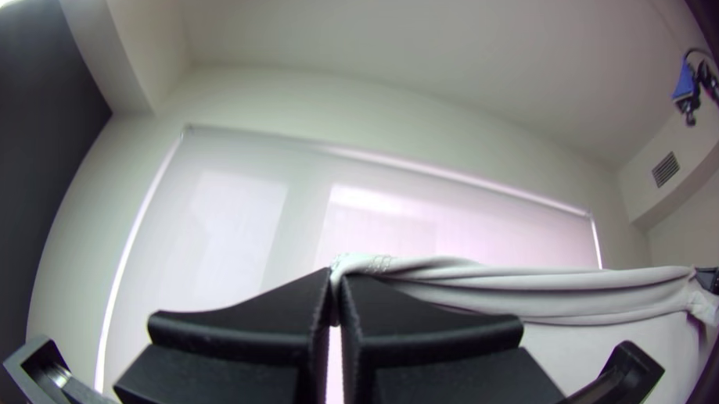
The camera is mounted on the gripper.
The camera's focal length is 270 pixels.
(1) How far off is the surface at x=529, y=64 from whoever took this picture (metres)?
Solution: 0.733 metres.
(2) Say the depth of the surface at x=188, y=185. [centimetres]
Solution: 72.3 centimetres.
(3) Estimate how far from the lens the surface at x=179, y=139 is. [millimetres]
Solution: 777 millimetres.
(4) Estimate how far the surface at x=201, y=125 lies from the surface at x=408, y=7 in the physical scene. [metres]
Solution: 0.804 metres.
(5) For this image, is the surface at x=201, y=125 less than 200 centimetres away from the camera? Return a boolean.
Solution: True
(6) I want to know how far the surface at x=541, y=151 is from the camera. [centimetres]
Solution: 96.4 centimetres.
